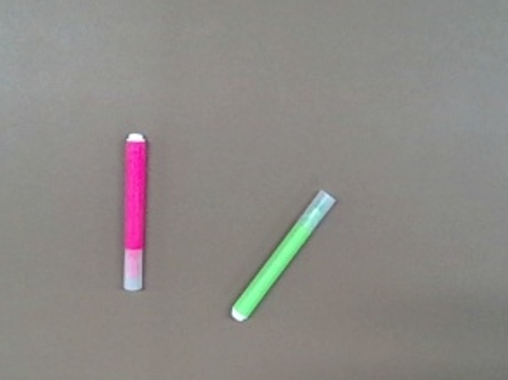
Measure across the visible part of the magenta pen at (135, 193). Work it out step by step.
True span ≈ 13.5 cm
Endpoints: (135, 134), (135, 290)
Span in the image = 290 - 134 = 156 px
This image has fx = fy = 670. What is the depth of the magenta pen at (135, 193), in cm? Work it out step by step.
Distance from the camera = focal length * true span / span in the image = 670 * 13.5 / 156 = 58.0 cm
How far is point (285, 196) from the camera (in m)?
0.577
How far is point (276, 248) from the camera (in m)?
0.583
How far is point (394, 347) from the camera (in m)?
0.596
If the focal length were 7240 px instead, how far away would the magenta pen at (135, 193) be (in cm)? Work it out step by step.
Distance from the camera = focal length * true span / span in the image = 7240 * 13.5 / 156 = 626.5 cm
